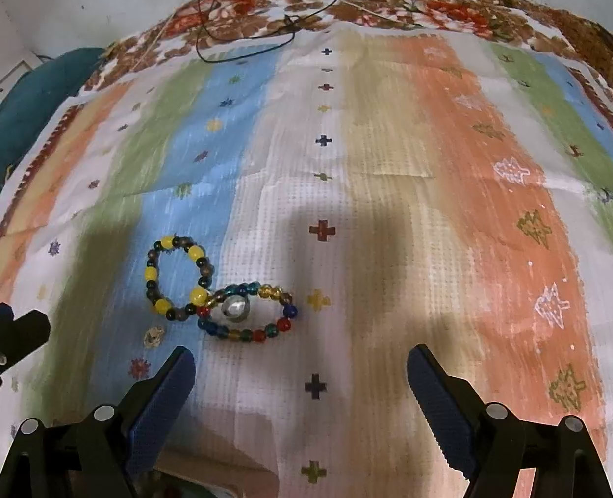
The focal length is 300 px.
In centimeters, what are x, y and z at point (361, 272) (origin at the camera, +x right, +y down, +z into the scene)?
(3.9, 1.6, 20.9)

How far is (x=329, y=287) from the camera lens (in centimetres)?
20.7

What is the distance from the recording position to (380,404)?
0.527 feet

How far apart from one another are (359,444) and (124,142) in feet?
1.540

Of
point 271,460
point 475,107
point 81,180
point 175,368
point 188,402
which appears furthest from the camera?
point 81,180

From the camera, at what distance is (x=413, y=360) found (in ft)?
0.346

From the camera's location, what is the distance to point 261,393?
0.178 metres

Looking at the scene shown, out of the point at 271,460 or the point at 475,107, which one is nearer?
the point at 271,460

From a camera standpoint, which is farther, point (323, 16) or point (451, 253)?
point (323, 16)

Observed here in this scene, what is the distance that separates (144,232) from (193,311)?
0.113 meters

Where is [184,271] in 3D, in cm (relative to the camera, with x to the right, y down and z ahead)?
(-10.2, 1.7, 23.8)

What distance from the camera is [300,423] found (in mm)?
164

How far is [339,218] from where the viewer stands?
23.6 cm

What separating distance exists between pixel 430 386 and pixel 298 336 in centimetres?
11.5

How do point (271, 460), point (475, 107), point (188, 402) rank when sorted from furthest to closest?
point (475, 107) > point (188, 402) > point (271, 460)

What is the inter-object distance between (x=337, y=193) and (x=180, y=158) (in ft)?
0.646

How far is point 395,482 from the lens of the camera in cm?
13.2

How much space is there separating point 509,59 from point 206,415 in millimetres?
666

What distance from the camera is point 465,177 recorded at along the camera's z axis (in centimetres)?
24.1

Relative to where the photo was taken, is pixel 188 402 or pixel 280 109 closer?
pixel 188 402

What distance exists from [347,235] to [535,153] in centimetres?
24.6

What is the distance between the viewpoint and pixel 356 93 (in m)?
0.332

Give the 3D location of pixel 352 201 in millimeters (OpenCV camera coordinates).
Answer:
(37, -39, 242)
